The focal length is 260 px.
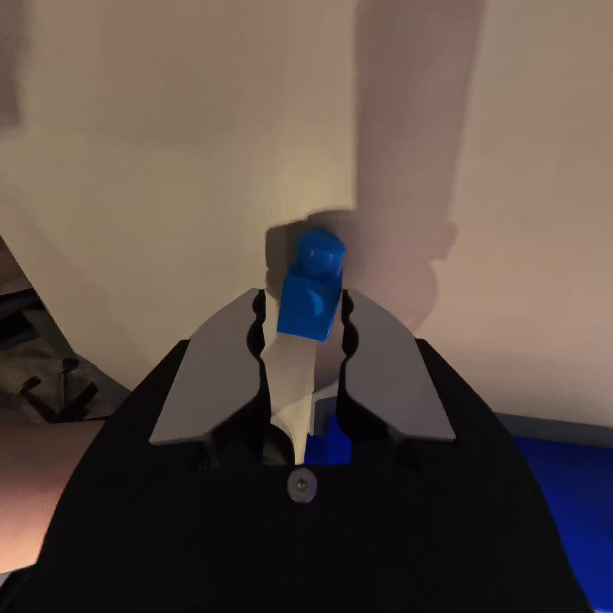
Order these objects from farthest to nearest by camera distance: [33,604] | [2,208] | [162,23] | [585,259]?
[2,208] > [585,259] > [162,23] > [33,604]

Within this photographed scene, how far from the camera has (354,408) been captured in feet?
0.23

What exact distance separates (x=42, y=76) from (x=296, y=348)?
0.21 m

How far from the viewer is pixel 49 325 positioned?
0.39 meters

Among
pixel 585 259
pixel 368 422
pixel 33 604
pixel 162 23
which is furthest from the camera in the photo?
pixel 585 259

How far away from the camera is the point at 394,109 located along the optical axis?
117 mm

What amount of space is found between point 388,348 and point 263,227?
105 millimetres

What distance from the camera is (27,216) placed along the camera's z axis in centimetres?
17.1

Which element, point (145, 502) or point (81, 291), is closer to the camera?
point (145, 502)

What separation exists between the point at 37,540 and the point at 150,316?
17.9 cm

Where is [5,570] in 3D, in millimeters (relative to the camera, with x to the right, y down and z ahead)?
(-214, 187, 182)

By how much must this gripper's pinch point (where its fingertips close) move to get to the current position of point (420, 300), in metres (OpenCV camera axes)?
(0.074, 0.003, 0.020)

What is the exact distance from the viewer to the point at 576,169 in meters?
0.12

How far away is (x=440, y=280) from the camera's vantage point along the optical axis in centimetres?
15.6

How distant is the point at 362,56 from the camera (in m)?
0.11

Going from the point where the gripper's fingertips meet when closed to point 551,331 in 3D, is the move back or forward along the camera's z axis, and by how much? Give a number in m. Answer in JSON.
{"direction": "forward", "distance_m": 0.019}

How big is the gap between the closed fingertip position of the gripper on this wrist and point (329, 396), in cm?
11.9

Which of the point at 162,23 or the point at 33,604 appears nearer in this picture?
the point at 33,604

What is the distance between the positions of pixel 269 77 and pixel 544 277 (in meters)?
0.18

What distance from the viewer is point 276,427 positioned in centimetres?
25.8

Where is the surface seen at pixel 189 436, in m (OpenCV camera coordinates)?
(-0.029, 0.032, 0.063)

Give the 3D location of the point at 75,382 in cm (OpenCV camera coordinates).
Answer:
(-131.8, 43.4, 146.6)

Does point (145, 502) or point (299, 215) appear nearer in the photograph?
point (145, 502)

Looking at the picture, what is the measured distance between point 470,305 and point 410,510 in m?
0.15

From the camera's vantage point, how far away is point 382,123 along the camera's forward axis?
121mm

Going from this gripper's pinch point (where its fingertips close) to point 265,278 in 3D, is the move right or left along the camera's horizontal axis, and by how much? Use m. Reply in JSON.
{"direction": "left", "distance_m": 0.026}

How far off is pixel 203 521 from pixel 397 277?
0.482 ft
